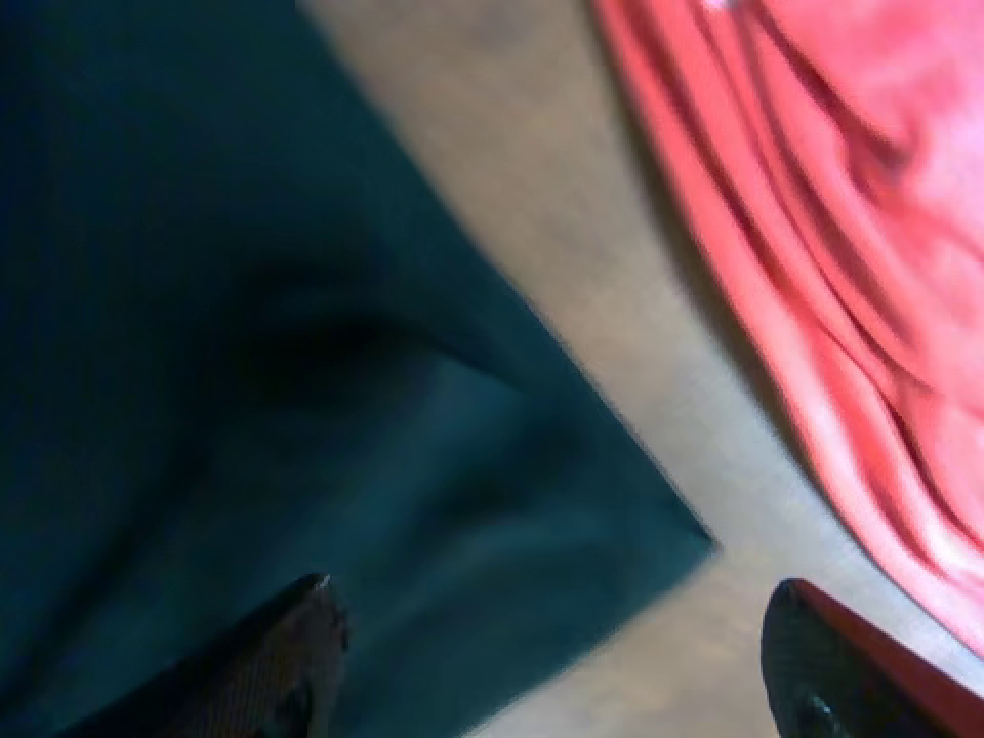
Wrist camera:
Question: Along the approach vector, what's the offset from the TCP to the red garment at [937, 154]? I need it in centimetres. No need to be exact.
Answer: Approx. 9 cm.

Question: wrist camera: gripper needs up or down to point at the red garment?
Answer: Up.

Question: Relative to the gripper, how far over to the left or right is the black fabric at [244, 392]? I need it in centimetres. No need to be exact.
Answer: 9 cm left.

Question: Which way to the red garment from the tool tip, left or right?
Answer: Right.

